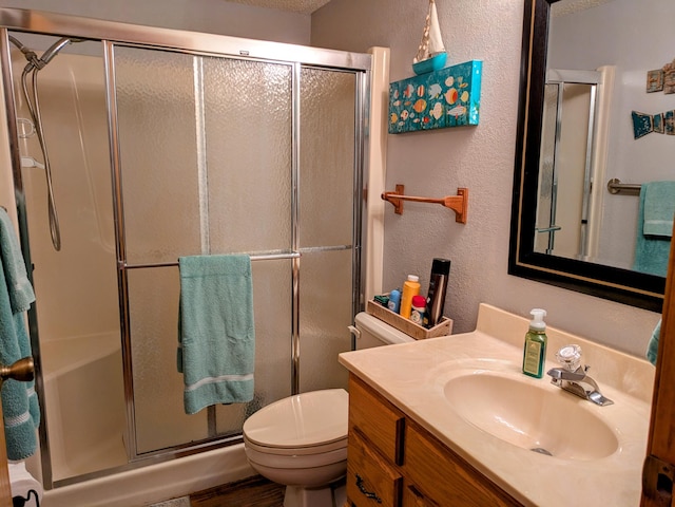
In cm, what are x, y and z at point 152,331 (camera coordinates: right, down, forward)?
(-74, 31, 189)

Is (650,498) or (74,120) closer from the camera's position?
(650,498)

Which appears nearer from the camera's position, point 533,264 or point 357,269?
point 533,264

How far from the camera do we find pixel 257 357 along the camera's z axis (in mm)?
2086

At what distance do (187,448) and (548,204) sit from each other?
1712 mm

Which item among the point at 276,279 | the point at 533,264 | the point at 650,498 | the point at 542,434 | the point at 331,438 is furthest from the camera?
the point at 276,279

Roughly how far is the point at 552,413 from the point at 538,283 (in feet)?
1.30

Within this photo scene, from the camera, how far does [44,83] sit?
7.26ft

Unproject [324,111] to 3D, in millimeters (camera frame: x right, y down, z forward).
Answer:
(-57, -611, 2053)

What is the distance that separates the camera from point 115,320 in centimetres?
256

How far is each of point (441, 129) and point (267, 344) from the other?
1152mm

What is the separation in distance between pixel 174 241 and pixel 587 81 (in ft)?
4.85

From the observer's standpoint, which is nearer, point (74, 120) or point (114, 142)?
point (114, 142)

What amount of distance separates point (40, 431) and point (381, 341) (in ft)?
4.26

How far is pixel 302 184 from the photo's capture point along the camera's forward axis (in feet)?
6.69

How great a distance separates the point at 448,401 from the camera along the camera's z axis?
112 centimetres

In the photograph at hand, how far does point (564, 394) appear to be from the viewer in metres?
1.14

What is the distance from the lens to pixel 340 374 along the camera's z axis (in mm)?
2299

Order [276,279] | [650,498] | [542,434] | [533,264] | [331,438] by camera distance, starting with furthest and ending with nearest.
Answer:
1. [276,279]
2. [331,438]
3. [533,264]
4. [542,434]
5. [650,498]

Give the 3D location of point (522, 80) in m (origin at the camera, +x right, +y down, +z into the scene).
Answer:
(0.54, -0.50, 1.39)

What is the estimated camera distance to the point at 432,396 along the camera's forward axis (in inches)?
44.2

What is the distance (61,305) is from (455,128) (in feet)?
7.08

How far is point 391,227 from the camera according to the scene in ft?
6.91
